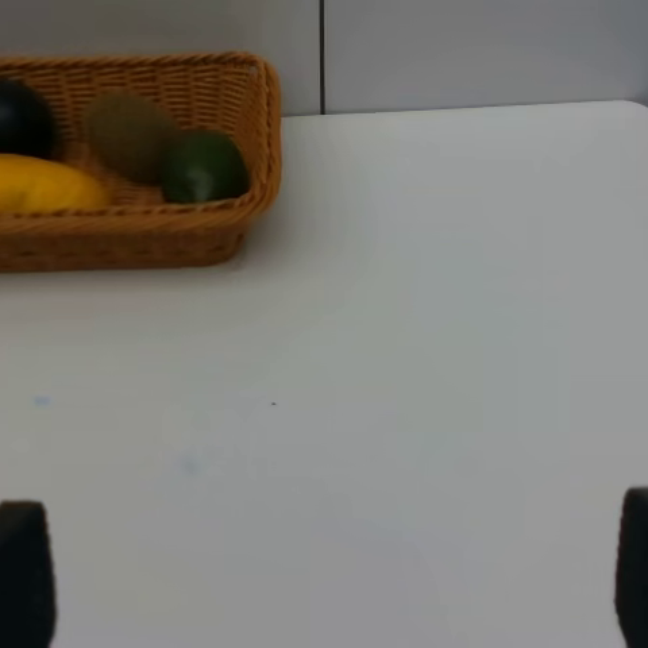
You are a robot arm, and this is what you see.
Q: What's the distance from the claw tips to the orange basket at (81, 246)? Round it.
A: 40 cm
